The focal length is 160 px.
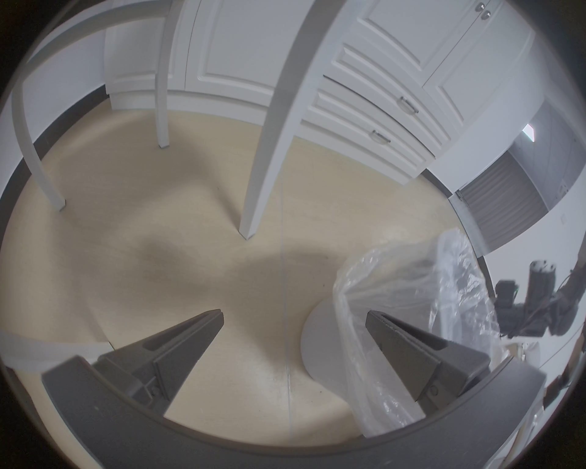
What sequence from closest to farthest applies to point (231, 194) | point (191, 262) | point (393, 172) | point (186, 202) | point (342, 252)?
point (191, 262)
point (186, 202)
point (231, 194)
point (342, 252)
point (393, 172)

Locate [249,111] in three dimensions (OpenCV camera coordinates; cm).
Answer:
(-16.2, -46.7, 49.1)

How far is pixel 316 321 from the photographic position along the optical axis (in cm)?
26.6

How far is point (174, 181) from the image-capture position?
0.987ft

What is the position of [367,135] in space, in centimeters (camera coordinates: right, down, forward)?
(32.4, -43.1, 57.4)

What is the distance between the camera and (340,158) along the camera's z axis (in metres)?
0.649

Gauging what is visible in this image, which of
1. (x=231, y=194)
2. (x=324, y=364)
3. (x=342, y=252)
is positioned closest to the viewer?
(x=324, y=364)

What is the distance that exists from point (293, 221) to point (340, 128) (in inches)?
19.05

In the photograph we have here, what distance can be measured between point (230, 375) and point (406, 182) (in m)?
1.142

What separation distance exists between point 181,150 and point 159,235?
0.882 feet

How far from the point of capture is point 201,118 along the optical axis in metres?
0.449

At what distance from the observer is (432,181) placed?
4.667 ft

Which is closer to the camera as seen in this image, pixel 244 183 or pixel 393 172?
pixel 244 183

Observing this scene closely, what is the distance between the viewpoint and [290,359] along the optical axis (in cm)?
22.5

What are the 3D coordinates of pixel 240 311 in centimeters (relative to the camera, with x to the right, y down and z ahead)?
(-8.6, 12.4, 23.8)

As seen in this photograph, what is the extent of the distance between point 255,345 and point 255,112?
0.703m

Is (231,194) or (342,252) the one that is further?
(342,252)

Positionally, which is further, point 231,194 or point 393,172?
point 393,172

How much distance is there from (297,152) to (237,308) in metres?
0.531

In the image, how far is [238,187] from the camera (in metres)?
0.361

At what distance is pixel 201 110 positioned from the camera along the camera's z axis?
17.79 inches

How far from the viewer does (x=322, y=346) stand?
0.224 m

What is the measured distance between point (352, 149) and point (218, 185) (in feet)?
2.018
